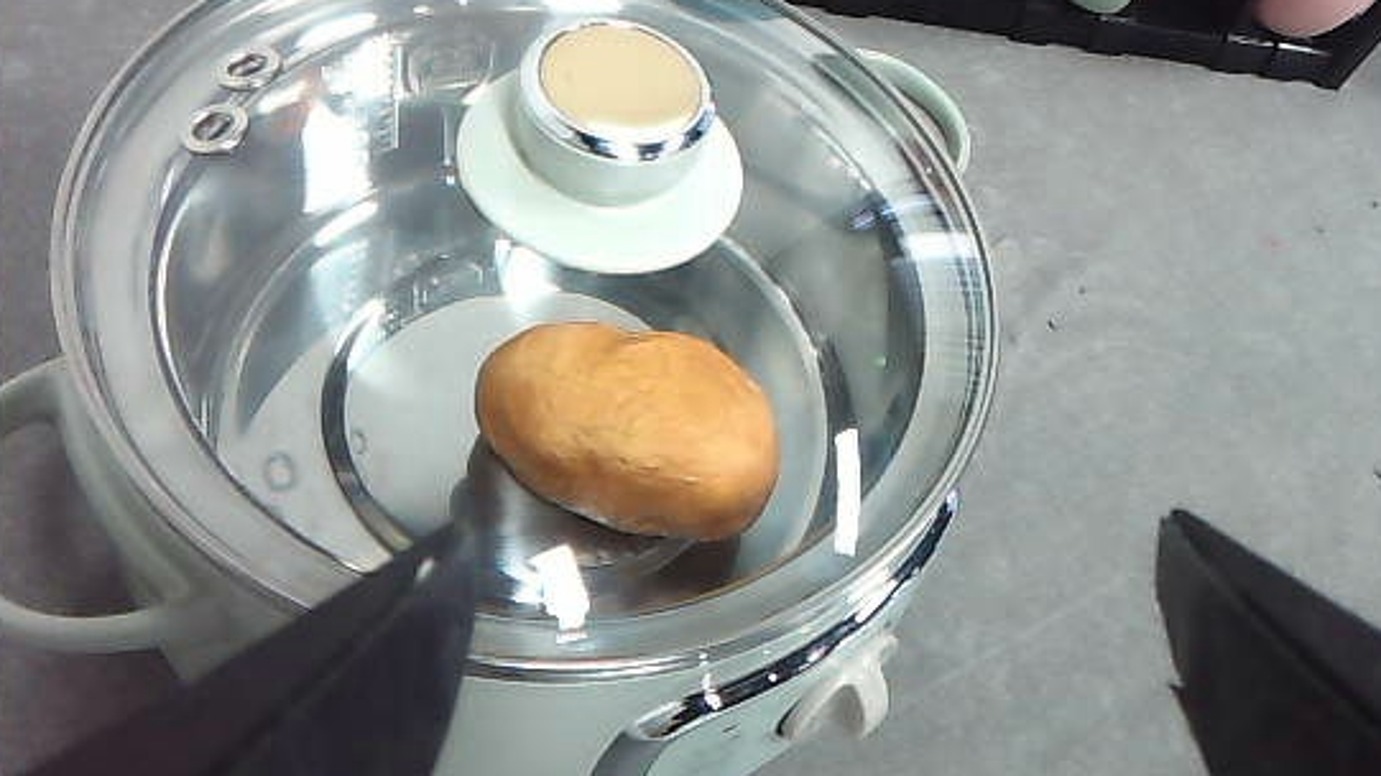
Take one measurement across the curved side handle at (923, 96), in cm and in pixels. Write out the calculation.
True span ~ 4.8 cm
Endpoints: (887, 54), (970, 151)
Span in the image = sqrt((970 - 887)**2 + (151 - 54)**2) = 128 px
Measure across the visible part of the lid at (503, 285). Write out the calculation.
True span ~ 23.8 cm
Endpoints: (73, 156), (975, 428)
Span in the image = sqrt((975 - 73)**2 + (428 - 156)**2) = 942 px
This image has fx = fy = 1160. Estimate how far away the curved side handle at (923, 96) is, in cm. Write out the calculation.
Distance from the camera = focal length * true span / span in the image = 1160 * 4.8 / 128 = 43.5 cm
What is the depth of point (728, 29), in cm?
39.4
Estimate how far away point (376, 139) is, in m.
0.360
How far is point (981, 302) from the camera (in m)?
0.348
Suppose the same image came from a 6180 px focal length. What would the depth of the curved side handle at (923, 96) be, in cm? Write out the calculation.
Distance from the camera = focal length * true span / span in the image = 6180 * 4.8 / 128 = 231.8 cm
